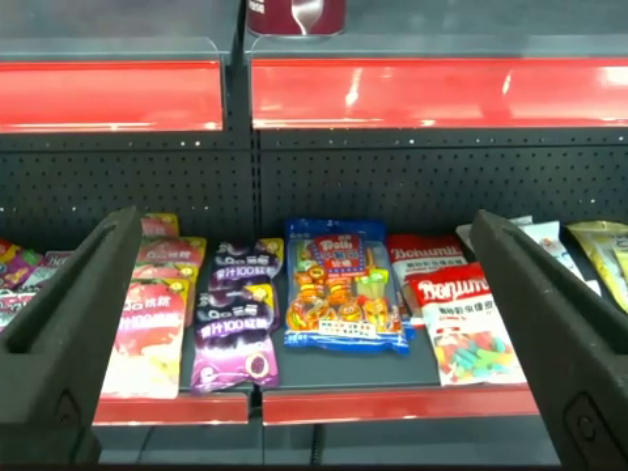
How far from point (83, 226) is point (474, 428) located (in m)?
0.884

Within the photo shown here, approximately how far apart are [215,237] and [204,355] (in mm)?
243

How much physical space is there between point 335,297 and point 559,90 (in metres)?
0.393

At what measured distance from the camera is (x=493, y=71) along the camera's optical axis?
25.4 cm

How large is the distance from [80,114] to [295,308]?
39.7cm

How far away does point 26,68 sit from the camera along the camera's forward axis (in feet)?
0.749

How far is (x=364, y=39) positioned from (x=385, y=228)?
0.483 meters

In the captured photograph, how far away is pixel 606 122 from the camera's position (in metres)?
0.273

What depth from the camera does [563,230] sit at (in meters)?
0.790

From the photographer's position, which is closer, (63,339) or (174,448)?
(63,339)

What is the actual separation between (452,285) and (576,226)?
0.330 metres

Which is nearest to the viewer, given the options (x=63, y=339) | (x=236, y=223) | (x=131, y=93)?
(x=63, y=339)

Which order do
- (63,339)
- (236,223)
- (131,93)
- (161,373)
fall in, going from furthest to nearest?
(236,223) → (161,373) → (131,93) → (63,339)

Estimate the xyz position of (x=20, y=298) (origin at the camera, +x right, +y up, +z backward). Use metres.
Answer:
(-0.412, -0.089, -0.554)

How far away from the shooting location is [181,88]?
0.786ft

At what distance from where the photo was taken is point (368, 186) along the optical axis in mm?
689

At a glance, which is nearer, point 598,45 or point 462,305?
point 598,45

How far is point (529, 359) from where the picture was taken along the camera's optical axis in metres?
0.103

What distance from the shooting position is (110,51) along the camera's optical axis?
0.232m

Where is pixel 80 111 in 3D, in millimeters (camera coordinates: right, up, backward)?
(-138, 73, -239)

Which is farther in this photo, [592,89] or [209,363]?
[209,363]

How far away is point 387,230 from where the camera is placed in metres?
0.759

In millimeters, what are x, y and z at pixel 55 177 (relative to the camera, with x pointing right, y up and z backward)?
(-394, 89, -613)
